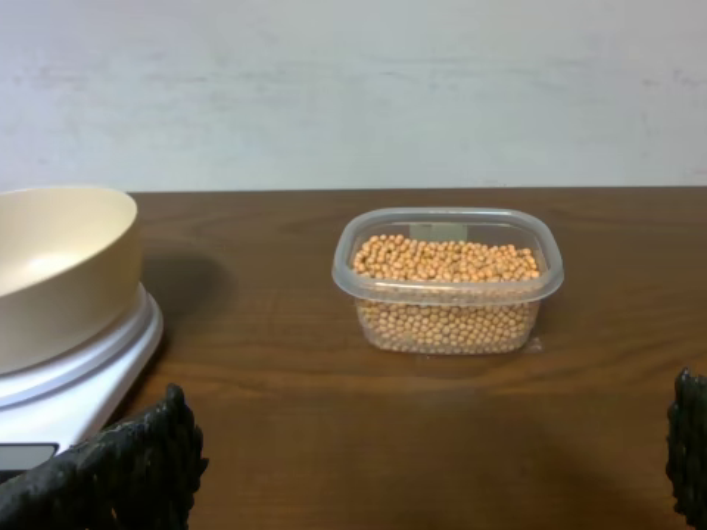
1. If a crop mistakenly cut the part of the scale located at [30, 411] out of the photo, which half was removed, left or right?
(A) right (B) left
B
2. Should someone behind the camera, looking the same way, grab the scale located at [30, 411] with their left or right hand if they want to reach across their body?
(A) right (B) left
A
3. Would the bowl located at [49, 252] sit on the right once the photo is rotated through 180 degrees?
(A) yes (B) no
A
